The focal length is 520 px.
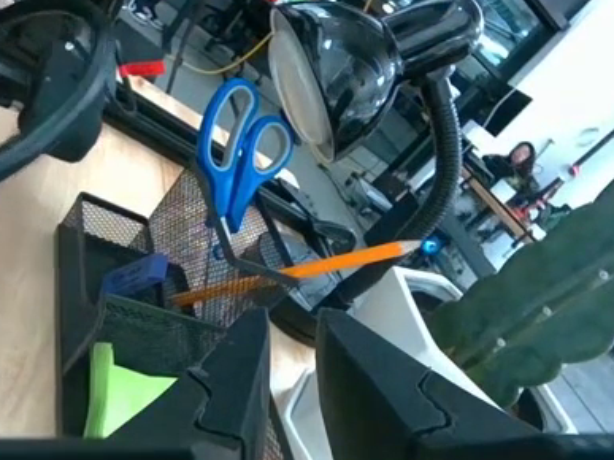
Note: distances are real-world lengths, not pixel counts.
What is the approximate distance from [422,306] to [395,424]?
0.284 metres

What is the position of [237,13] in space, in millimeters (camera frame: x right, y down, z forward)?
(-491, -1498, 3564)

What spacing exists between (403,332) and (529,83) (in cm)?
518.2

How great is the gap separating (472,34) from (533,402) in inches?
10.52

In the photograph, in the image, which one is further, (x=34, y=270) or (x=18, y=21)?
(x=34, y=270)

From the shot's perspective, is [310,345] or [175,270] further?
[310,345]

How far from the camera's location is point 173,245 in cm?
33.9

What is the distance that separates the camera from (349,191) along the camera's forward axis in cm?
415.6

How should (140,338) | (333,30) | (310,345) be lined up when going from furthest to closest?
(310,345), (333,30), (140,338)

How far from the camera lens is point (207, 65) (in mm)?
3556

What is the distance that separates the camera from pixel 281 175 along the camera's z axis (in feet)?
2.319

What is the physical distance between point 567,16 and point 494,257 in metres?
2.543

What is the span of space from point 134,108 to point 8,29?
1.034 feet

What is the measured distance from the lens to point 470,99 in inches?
155.38

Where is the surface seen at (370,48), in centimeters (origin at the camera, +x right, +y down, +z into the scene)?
(4.6, -13.6, 39.5)

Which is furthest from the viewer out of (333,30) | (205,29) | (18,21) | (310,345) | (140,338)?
(205,29)

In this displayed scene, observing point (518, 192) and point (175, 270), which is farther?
point (518, 192)

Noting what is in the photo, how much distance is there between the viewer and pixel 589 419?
12.172 ft

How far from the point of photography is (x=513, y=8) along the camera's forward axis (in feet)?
15.985

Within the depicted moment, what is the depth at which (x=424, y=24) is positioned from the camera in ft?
1.329

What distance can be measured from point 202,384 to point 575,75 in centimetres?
538.6

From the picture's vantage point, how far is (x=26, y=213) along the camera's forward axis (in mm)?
330

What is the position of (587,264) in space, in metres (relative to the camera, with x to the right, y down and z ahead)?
(0.142, 0.018, 0.277)
